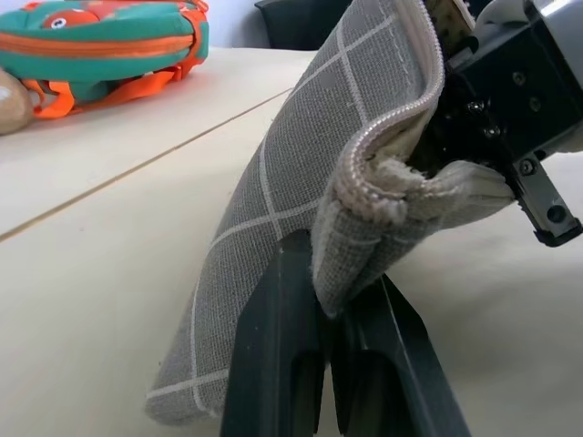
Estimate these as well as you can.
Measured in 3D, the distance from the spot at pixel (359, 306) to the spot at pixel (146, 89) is 47.0 cm.
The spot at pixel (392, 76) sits 8.4 cm from the camera.
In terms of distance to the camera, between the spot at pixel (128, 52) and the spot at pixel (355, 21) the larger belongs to the spot at pixel (128, 52).
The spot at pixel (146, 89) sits 45.2 cm from the camera.
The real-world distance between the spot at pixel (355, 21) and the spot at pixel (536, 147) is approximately 6.7 cm.
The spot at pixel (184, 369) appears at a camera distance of 9.7 cm.
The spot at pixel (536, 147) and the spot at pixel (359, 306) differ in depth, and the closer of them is the spot at pixel (359, 306).
